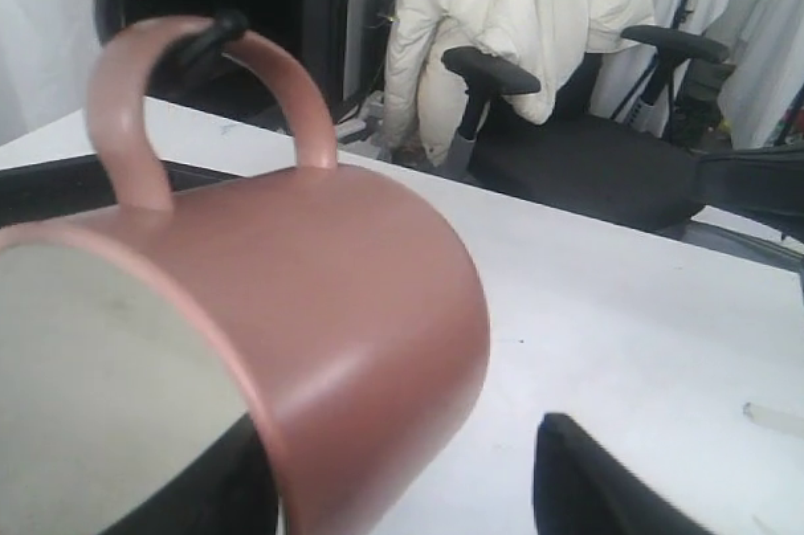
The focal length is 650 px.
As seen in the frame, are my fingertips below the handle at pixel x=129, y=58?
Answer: yes
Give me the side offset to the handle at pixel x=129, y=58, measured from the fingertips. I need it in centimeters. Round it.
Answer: left 5
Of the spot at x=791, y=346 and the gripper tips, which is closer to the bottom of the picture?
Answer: the gripper tips
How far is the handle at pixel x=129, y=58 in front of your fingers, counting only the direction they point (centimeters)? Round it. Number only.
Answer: 2
